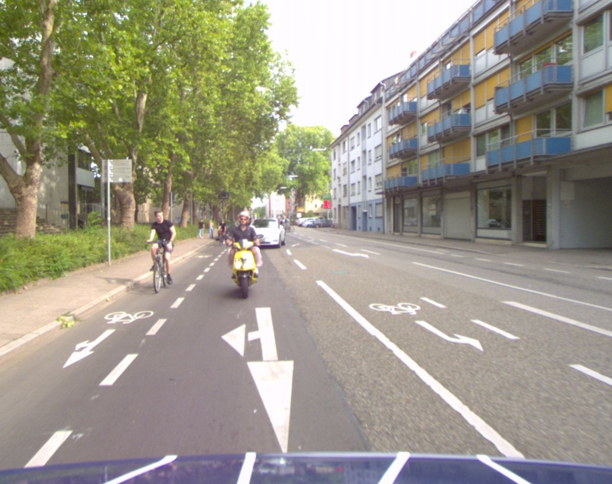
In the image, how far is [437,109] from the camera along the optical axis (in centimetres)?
3145

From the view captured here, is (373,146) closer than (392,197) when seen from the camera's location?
No

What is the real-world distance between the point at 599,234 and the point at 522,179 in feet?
12.7

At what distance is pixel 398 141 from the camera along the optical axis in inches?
1561

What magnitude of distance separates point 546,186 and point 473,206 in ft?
13.9

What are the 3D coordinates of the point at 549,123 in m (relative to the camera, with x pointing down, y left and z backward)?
(-5.57, -11.20, -22.64)

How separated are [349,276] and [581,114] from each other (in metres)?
12.6

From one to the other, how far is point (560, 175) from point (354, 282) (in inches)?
528

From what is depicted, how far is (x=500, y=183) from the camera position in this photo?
79.5 ft

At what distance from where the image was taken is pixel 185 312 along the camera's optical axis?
8.14 m

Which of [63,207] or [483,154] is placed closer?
[483,154]

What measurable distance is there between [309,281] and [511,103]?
15021 mm

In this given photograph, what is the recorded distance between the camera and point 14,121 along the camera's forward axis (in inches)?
351

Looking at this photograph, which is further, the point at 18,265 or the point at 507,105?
the point at 507,105

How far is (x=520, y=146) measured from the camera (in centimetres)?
1974

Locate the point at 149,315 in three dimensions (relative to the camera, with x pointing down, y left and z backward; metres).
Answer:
(1.33, 2.88, -7.94)

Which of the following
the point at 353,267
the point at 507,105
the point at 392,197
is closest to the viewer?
the point at 353,267

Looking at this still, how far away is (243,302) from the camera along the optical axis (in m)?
8.64

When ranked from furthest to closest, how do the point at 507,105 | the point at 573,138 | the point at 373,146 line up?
the point at 373,146 → the point at 507,105 → the point at 573,138

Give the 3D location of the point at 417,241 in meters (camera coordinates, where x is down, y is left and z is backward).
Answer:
(-0.08, -6.59, -28.71)

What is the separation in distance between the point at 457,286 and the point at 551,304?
224cm

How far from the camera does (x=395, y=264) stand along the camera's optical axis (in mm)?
15007

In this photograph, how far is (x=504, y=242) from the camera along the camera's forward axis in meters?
23.9
